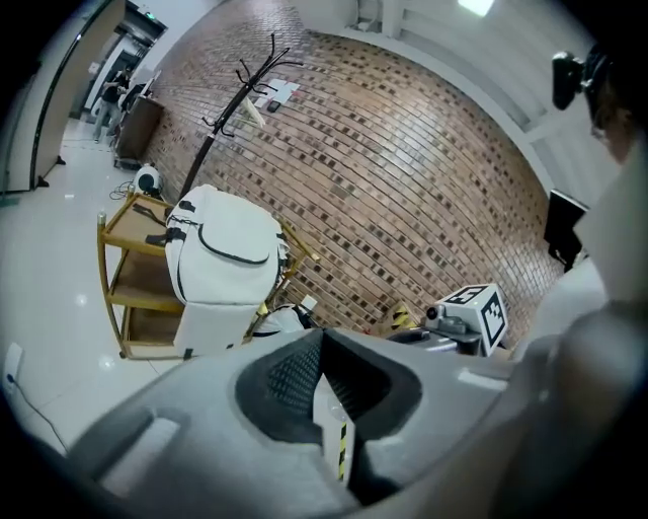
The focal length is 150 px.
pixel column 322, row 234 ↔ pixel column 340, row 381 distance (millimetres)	903
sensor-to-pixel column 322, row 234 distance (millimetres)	960
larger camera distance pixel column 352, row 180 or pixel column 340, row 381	pixel column 352, row 180
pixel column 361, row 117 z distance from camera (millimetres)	779
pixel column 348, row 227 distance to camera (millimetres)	923
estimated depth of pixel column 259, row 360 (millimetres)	63
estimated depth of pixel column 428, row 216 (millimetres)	820
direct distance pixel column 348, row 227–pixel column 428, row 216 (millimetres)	509
